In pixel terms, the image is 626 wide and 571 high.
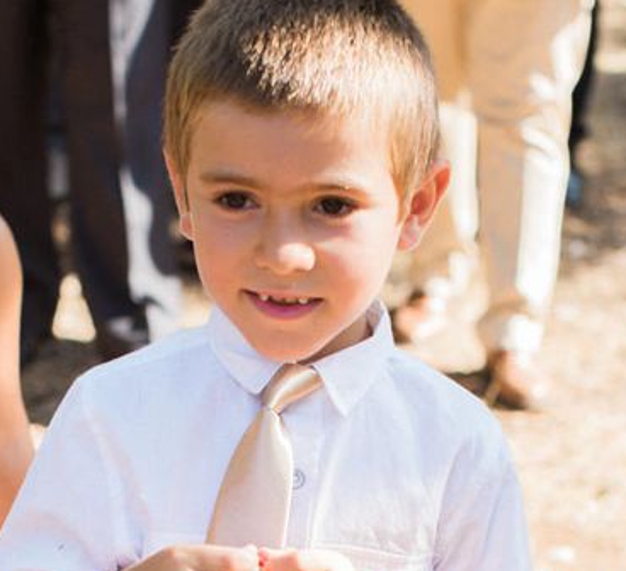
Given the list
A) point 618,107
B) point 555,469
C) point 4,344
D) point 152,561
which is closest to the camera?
point 152,561

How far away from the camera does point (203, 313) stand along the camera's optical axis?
5.14 metres

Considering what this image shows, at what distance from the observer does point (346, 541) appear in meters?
1.70

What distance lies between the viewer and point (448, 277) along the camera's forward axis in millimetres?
5004

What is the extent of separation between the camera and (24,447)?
2449 millimetres

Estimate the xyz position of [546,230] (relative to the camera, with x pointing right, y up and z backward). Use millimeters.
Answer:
(573, 135, -4542)

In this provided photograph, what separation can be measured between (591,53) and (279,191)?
4674 millimetres

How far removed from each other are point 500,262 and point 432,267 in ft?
1.60

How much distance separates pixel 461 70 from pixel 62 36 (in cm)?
104

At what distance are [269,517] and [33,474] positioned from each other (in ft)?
0.83

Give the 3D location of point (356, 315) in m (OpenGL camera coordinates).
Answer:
(0.04, -0.03, -1.68)

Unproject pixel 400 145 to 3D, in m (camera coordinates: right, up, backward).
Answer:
(0.08, 0.13, -1.69)

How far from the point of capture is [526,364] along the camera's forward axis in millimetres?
4604

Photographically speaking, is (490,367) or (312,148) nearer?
(312,148)

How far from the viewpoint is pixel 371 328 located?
1773 millimetres

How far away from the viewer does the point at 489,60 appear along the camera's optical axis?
175 inches

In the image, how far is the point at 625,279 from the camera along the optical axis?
5669mm

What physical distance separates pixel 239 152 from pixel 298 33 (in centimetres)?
12

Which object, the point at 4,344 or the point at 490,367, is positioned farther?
the point at 490,367

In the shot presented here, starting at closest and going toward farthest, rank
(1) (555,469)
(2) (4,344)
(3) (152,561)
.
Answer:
1. (3) (152,561)
2. (2) (4,344)
3. (1) (555,469)

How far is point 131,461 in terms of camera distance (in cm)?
170

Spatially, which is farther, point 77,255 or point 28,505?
point 77,255

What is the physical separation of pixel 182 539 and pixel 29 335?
3084mm
